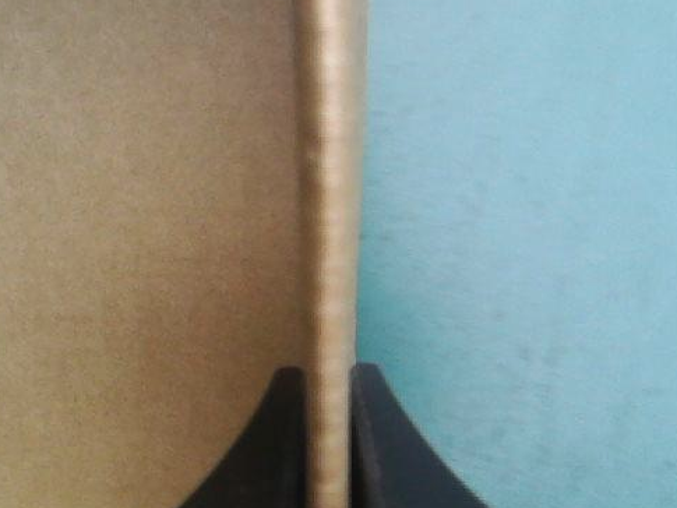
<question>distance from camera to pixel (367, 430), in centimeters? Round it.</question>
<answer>10 cm</answer>
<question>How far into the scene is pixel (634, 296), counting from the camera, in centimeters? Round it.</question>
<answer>27 cm</answer>
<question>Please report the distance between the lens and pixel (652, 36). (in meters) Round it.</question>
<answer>0.27 m</answer>
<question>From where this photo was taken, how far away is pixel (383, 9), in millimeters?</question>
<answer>273 mm</answer>
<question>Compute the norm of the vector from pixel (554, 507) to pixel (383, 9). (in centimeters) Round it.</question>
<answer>20 cm</answer>
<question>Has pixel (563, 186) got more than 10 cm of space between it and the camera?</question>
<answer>yes</answer>
